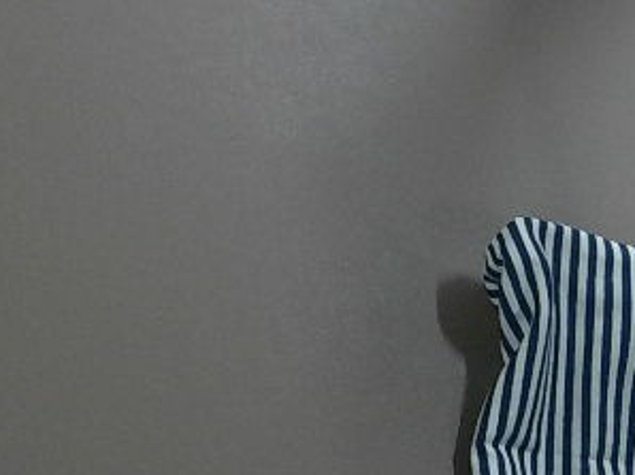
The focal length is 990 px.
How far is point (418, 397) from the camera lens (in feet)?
1.126

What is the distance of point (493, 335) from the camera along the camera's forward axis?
36.5cm

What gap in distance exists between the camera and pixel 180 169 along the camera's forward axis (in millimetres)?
341

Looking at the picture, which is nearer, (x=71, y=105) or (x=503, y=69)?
(x=71, y=105)

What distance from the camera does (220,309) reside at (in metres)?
0.327

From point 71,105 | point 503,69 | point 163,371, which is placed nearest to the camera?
point 163,371

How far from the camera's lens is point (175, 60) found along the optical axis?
1.168 feet

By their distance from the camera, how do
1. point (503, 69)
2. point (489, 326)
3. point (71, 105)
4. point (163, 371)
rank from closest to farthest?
point (163, 371) < point (71, 105) < point (489, 326) < point (503, 69)

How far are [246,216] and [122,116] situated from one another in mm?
54

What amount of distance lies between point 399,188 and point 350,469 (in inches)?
4.25

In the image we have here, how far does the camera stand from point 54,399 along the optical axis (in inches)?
11.67

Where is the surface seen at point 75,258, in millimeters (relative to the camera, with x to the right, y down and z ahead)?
(-77, 7, 315)

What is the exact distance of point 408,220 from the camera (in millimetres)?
368

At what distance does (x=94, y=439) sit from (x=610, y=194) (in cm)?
23.3

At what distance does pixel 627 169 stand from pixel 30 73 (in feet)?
0.798

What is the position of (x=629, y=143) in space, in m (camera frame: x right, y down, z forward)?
(0.132, -0.040, 0.424)

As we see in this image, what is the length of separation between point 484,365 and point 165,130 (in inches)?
5.56

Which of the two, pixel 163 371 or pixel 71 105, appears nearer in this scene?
pixel 163 371

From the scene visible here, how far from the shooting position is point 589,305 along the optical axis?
0.359 metres

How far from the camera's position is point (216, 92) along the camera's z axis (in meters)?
0.357

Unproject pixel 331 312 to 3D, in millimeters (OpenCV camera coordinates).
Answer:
(5, 26, 343)

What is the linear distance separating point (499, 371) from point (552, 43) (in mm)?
152
